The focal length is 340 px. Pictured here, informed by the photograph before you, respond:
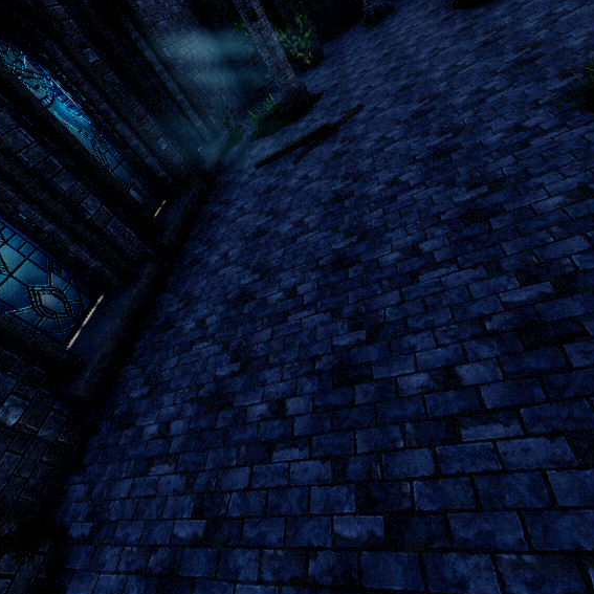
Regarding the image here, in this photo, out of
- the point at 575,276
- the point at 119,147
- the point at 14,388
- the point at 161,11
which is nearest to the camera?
the point at 575,276

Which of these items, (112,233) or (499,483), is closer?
(499,483)

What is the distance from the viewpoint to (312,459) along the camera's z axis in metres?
2.71

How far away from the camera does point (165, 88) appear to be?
871cm

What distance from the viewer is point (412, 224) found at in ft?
12.7

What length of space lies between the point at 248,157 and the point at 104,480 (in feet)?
25.6

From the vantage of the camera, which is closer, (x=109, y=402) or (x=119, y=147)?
(x=109, y=402)

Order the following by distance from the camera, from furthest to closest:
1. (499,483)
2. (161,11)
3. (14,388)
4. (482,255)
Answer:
(161,11) → (14,388) → (482,255) → (499,483)

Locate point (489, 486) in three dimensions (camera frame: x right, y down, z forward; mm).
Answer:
(1140, 1116, 2063)

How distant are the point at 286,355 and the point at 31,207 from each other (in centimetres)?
411

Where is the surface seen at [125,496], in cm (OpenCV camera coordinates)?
(-175, 201, 346)

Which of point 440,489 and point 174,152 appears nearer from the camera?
point 440,489

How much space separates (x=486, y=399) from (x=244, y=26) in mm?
14266

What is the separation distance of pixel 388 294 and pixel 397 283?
16cm

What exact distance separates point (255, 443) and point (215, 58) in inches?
519

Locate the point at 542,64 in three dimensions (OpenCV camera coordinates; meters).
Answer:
(3.42, -3.26, 4.62)

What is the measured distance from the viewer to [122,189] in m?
5.74

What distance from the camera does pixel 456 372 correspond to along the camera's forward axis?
2575mm

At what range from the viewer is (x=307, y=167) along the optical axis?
6.47 meters

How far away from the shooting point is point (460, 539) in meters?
1.98

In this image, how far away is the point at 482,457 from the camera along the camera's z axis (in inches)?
85.4

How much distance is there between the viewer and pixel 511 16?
20.2 feet

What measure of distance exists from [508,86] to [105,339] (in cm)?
670
